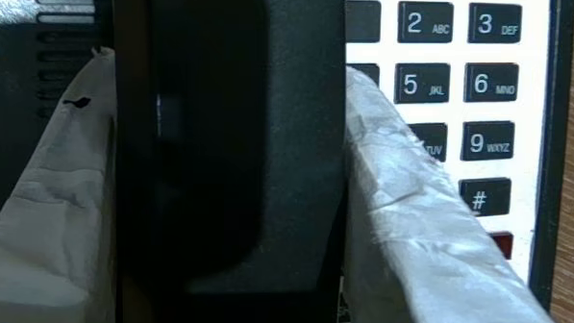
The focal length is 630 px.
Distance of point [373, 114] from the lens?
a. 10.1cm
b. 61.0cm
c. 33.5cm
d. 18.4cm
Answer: a.
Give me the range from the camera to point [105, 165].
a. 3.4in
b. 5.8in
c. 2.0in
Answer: a.
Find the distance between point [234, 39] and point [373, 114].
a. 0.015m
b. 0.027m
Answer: b.
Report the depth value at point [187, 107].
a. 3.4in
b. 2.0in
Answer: a.
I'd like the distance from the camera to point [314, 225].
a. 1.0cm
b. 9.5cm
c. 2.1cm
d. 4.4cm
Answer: b.
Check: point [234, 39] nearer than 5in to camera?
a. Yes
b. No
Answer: a.
